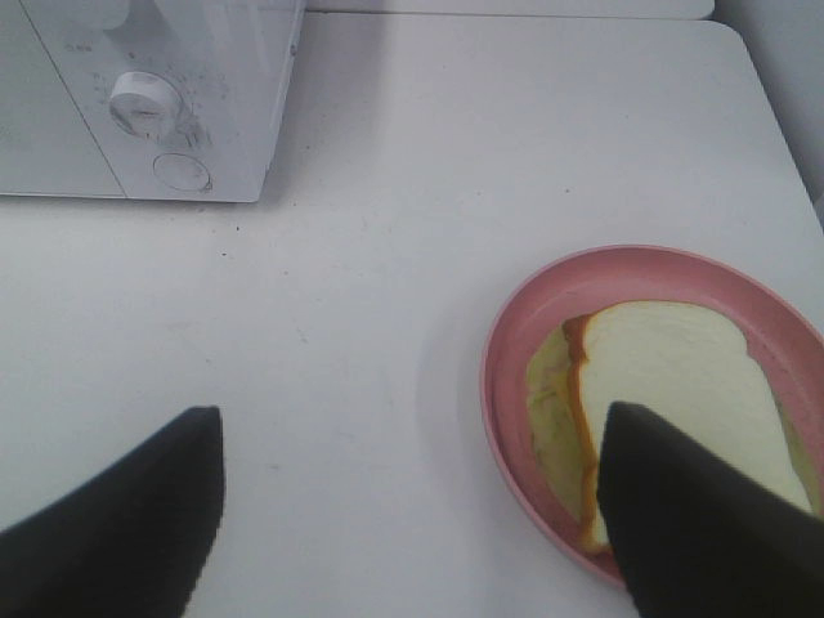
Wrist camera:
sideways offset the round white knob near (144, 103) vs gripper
left: 14.2 centimeters

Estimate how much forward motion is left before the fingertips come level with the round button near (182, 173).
32.8 centimeters

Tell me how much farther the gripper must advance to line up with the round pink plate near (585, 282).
28.5 centimeters

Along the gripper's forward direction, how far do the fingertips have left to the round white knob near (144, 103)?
27.1 centimeters

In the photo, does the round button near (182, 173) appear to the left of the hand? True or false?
true

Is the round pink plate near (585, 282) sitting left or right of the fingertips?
right

